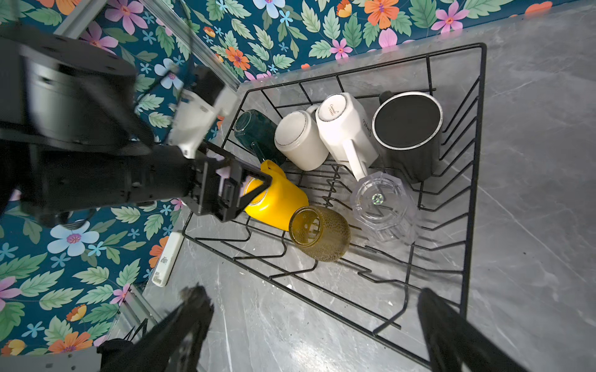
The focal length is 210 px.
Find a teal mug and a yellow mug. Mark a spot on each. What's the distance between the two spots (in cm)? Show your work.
Teal mug: pixel (253, 127), depth ≈ 39.7 cm
Yellow mug: pixel (272, 208), depth ≈ 32.4 cm
Gap in the image plane ≈ 14.5 cm
Depth gap = 39.7 - 32.4 = 7.3 cm
Distance = √(gap in the image plane² + depth gap²) = √(14.5² + 7.3²) = 16.2 cm
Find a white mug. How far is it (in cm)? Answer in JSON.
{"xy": [299, 142], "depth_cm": 35.7}
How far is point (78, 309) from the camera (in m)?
0.555
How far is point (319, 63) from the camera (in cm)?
61.8
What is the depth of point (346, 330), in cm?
30.9
